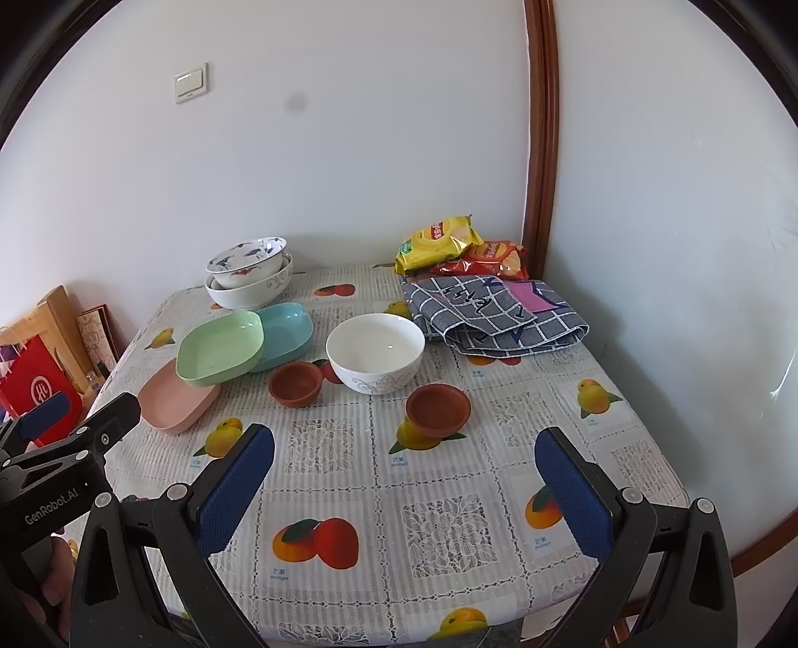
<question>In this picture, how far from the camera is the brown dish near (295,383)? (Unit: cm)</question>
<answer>38.7 cm</answer>
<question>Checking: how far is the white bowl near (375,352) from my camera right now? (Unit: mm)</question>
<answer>426 mm</answer>
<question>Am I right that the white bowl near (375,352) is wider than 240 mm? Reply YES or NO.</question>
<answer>NO</answer>
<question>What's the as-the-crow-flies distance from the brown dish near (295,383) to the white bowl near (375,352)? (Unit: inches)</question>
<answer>4.7 in</answer>
